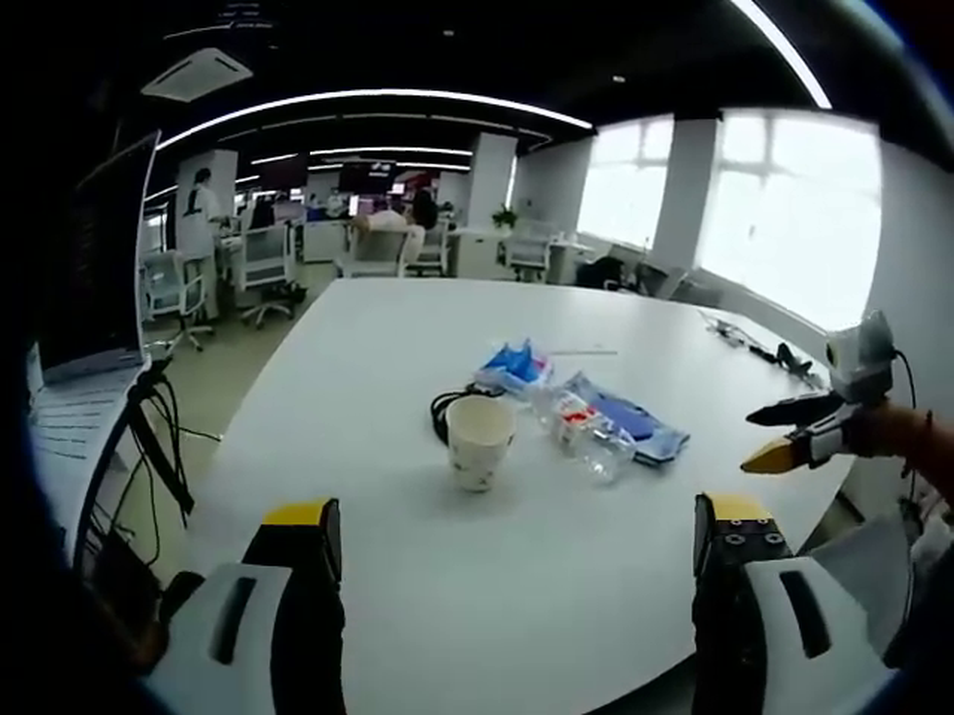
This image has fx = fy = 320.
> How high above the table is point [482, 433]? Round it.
It's 6 cm up.
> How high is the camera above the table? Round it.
It's 27 cm up.
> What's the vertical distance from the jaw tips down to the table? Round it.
The drop is 16 cm.
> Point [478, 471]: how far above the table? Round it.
It's 4 cm up.
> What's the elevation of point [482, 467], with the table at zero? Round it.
Its height is 5 cm.
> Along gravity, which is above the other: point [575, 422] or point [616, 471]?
Point [575, 422] is higher.
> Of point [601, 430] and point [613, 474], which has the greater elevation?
It's point [601, 430].
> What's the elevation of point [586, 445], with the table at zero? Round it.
Its height is 3 cm.
